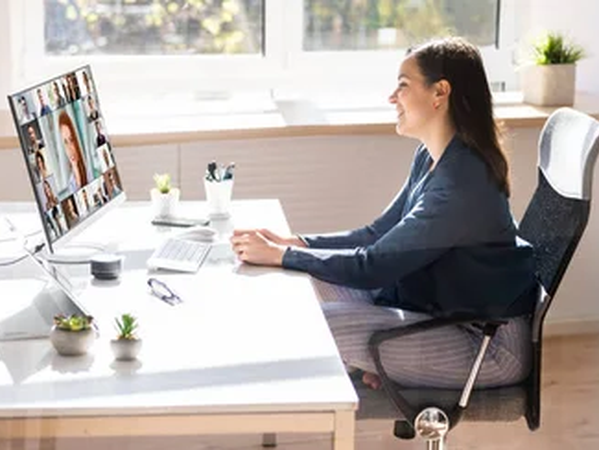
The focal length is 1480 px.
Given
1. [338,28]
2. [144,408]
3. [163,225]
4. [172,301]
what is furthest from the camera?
[338,28]

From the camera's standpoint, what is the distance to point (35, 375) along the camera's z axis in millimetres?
1800

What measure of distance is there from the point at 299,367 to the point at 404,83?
0.77m

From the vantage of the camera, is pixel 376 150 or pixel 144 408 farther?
pixel 376 150

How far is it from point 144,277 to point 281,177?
68 cm

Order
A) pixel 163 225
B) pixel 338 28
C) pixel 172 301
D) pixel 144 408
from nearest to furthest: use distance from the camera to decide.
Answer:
1. pixel 144 408
2. pixel 172 301
3. pixel 163 225
4. pixel 338 28

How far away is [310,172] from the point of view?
2.91 m

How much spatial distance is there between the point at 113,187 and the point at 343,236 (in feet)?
1.37

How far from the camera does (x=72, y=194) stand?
2318mm

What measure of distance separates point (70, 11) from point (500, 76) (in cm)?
91

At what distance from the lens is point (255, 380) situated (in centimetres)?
180

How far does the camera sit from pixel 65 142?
231cm

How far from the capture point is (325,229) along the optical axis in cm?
287

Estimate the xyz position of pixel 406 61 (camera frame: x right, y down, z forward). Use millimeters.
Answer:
(179, -274, 2479)

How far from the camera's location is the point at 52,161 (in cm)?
224

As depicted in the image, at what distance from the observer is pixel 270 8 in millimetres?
3268

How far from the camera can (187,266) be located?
7.73ft

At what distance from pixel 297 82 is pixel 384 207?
503 mm

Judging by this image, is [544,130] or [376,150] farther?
[376,150]

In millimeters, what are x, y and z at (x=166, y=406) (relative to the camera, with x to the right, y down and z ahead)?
(-153, 210, 1711)

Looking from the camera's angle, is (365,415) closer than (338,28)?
Yes

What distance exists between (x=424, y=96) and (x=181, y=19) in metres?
0.97

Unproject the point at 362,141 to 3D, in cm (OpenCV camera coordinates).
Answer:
(13, -17, 298)
